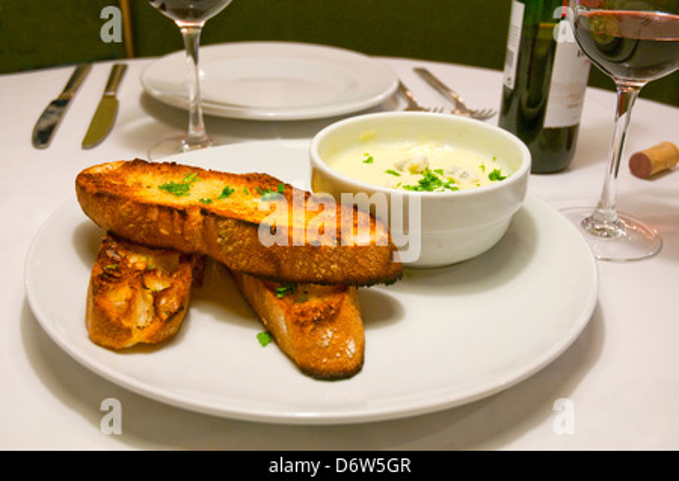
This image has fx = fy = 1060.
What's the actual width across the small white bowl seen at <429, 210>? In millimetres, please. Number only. 123
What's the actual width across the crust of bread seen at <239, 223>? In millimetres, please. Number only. 52
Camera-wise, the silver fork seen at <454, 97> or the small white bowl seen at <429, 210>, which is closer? small white bowl
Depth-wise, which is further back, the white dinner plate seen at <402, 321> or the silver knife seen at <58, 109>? silver knife
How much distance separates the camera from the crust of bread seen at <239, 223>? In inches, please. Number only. 21.8
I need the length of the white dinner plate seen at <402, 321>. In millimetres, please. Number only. 282
